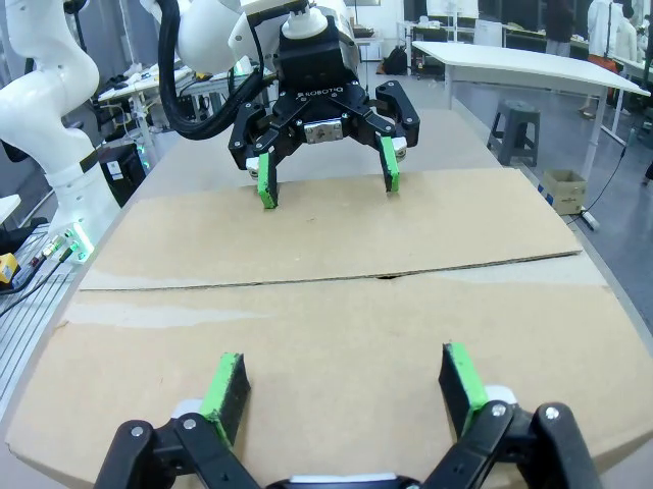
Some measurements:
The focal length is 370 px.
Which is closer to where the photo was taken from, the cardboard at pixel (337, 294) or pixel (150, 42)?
Going with the cardboard at pixel (337, 294).

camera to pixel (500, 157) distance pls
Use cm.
That's 223.6cm.

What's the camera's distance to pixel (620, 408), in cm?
I'd say 11.8cm.

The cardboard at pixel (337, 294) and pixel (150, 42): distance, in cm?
It's about 546.1cm.

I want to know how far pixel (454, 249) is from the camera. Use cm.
Depth: 21.8cm.

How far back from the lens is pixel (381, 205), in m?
Close to 0.264m.

